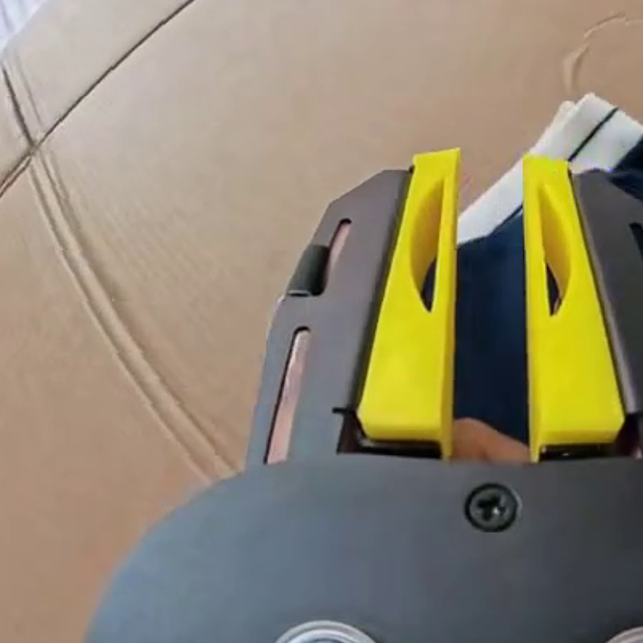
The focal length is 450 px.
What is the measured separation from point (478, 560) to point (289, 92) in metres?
0.436

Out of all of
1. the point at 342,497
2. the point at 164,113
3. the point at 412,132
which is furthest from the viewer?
the point at 164,113

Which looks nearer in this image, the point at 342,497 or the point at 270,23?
the point at 342,497

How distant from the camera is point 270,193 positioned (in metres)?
0.391

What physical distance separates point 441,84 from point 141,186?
31.4 centimetres

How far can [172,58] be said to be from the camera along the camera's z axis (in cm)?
47.3

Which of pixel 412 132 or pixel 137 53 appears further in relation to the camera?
pixel 137 53

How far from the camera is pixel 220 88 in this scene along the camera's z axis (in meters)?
0.437

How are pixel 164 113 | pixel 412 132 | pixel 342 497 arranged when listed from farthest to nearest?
pixel 164 113 > pixel 412 132 > pixel 342 497

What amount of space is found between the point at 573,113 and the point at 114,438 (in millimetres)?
475

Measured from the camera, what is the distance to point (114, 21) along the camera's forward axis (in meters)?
0.532

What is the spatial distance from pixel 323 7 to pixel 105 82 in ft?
0.965

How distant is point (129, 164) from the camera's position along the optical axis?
17.84 inches

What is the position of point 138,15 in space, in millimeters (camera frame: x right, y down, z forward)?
(-284, -378, 518)

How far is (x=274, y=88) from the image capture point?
16.31 inches

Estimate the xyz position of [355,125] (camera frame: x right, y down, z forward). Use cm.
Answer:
(2.4, -17.1, 37.8)

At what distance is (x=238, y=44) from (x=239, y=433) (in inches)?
15.43

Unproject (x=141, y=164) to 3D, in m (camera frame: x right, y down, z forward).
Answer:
(-0.193, -0.145, 0.447)

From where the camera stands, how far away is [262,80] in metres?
0.422

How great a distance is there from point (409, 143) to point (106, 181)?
324 mm

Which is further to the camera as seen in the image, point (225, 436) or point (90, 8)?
point (90, 8)

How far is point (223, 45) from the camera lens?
0.452 meters

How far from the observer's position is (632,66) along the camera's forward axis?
0.972ft
